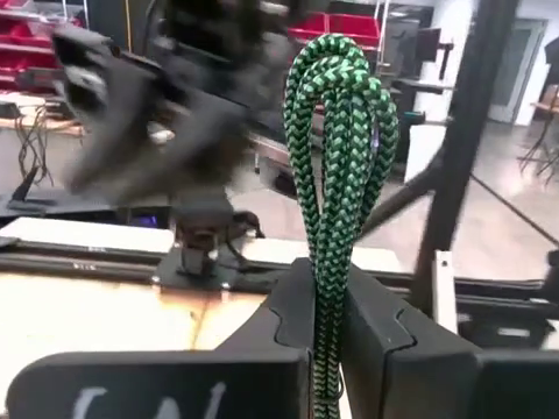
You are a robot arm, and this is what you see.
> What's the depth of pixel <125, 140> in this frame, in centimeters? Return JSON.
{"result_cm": 21.0}
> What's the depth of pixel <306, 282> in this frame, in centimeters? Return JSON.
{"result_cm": 8.7}
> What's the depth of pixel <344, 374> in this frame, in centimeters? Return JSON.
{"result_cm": 8.8}
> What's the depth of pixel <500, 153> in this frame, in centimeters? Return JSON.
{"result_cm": 484.1}
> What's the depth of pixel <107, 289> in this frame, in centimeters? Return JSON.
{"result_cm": 58.9}
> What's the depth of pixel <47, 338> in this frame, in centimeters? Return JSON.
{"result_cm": 48.6}
